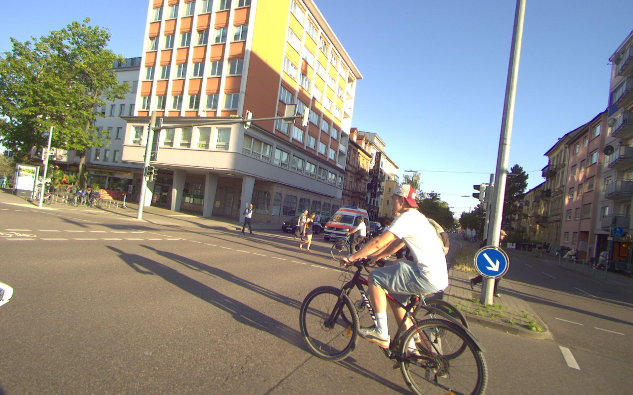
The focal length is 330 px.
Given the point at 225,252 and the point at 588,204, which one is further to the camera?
the point at 588,204

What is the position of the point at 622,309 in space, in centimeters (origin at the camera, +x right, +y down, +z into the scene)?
(941, 308, 1005)

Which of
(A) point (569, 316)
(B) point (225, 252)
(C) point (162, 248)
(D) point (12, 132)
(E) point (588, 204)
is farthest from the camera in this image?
(E) point (588, 204)

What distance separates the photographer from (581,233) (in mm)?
37041

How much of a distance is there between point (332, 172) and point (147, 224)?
1164 inches

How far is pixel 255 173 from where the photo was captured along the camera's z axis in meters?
28.6

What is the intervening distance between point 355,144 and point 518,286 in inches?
1657

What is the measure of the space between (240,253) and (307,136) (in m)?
28.8

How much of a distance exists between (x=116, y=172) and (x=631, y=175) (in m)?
55.5

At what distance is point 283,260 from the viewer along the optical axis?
9944mm

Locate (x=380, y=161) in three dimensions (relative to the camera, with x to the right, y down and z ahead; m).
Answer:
(13.39, -9.20, 69.39)

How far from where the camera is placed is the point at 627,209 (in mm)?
28882

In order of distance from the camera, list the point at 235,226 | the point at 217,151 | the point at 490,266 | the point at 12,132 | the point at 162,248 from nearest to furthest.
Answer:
the point at 490,266 → the point at 162,248 → the point at 235,226 → the point at 217,151 → the point at 12,132

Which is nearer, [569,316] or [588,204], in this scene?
[569,316]

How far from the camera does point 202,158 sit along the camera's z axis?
27320mm

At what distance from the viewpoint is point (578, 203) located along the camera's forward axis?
39858 mm

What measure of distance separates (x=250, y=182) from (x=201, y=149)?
478 cm

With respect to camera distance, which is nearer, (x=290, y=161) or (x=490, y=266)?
(x=490, y=266)

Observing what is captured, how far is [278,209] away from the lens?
33594 millimetres

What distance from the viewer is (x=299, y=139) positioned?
36274 mm

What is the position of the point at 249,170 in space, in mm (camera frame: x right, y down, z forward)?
(-5829, -2956, 27725)

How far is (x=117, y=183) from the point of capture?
4847 cm

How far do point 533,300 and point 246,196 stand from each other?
2295cm
